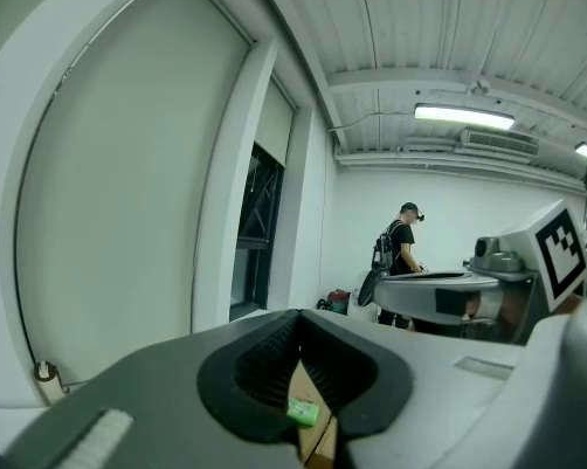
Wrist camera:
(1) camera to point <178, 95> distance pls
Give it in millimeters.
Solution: Its depth is about 642 millimeters.
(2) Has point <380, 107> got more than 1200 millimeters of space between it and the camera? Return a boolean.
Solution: True
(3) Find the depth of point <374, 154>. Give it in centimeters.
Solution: That's 240.9 centimeters.
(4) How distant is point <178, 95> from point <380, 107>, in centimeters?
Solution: That's roughly 227.5 centimeters.
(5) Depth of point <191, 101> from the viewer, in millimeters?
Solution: Roughly 712 millimeters from the viewpoint.
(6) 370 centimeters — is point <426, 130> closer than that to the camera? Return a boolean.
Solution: True
